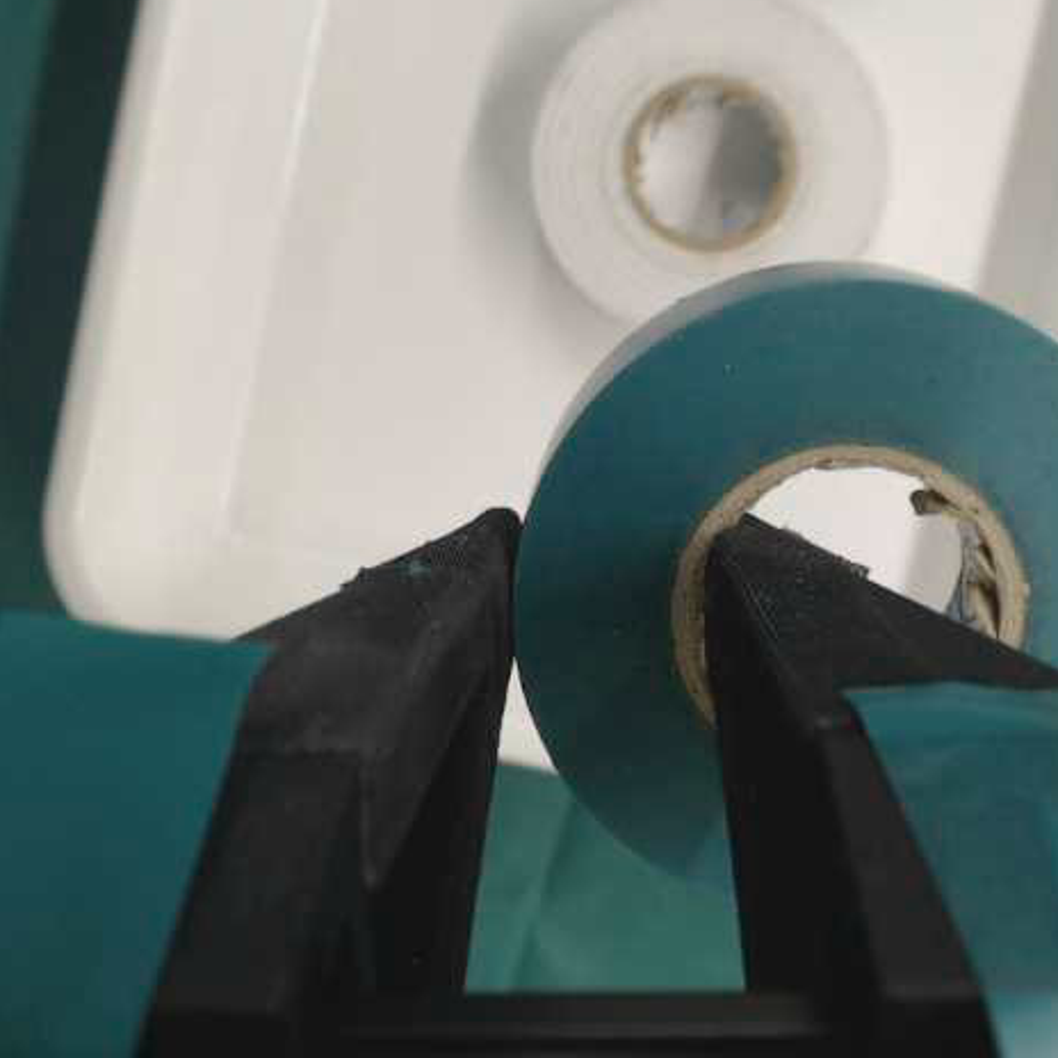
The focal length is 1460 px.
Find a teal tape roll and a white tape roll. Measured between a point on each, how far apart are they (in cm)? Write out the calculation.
Teal tape roll: at (778, 363), depth ≈ 12.0 cm
White tape roll: at (712, 144), depth ≈ 32.1 cm
Gap across the image ≈ 6.9 cm
Depth gap = 32.1 − 12.0 = 20.1 cm
Total distance = √(gap across the image² + depth gap²) = √(6.9² + 20.1²) = 21.3 cm
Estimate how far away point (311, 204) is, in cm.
33.6
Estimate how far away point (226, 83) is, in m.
0.313
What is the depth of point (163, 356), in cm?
31.8
